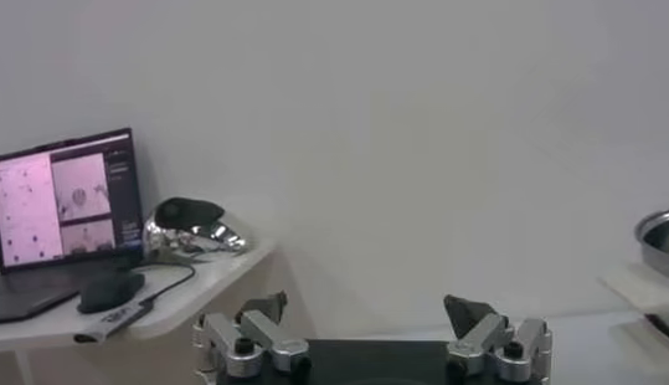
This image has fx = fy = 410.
How far back from the lens is the laptop located at (60, 206)? [millimetres] About 850 mm
How far back from the lens is the spot at (438, 244)? [millimetres] About 717 mm
How far back from the lens is the spot at (108, 167)? [millimetres] About 820 mm
How far back from the lens is the spot at (255, 216)? [millimetres] About 797 mm
How far back from the lens is the spot at (258, 292)? [millimetres] About 813 mm
How far back from the lens is the spot at (469, 80)? [millimetres] About 676 mm
What's the depth of the spot at (114, 27) in this frame? [millimetres] About 822 mm
Next, the distance between the laptop located at (60, 206) and the spot at (114, 27). [millimetres] About 375 mm
